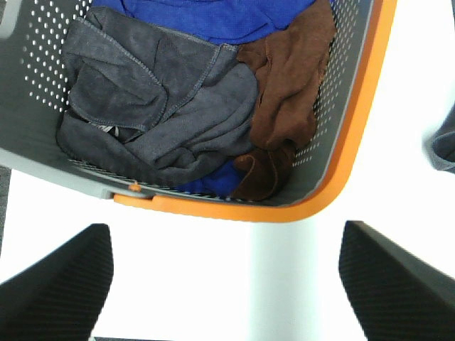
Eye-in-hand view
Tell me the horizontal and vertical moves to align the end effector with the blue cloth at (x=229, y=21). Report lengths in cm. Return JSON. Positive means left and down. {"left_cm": -0.9, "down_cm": -7.2}
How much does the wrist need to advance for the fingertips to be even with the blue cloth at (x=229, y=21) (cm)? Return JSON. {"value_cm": 32.5}
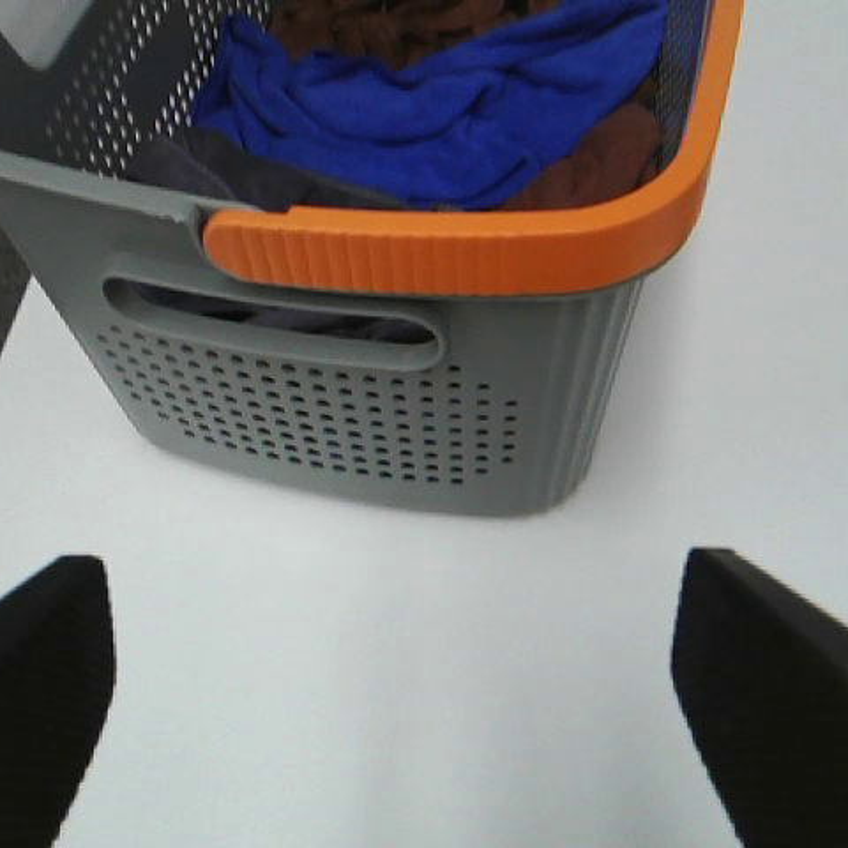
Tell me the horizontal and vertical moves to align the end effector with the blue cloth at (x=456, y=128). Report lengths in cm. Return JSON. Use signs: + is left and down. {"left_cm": -4.3, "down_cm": -3.3}
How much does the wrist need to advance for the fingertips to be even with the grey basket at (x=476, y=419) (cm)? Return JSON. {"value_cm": 19.9}
